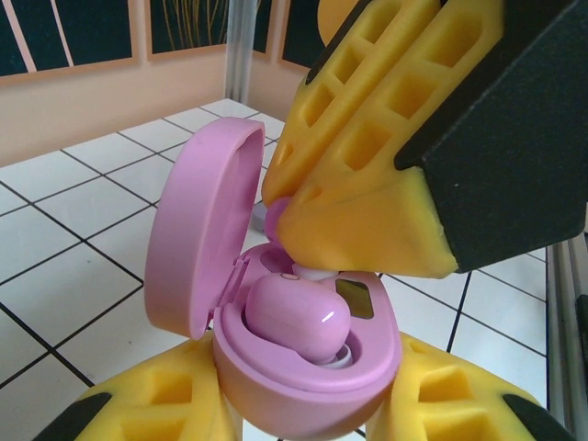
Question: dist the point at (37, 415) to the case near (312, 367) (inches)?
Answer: Approximately 12.1 in.

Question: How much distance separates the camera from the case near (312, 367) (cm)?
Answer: It's roughly 6.3 cm from the lens.

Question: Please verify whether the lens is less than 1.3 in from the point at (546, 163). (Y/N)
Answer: N

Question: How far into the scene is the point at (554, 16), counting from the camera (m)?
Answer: Its depth is about 0.051 m.

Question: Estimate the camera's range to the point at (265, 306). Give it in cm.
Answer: Close to 6.8 cm.

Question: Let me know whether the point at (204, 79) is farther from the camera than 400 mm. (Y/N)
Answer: Y

